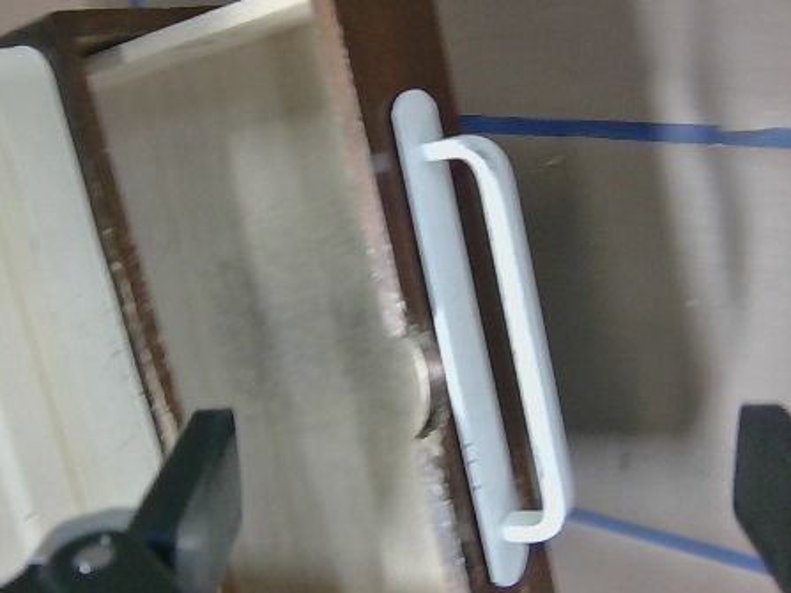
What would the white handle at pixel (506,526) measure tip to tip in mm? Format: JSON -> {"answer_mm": 153}
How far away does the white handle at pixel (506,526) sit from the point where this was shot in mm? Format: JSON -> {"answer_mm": 314}
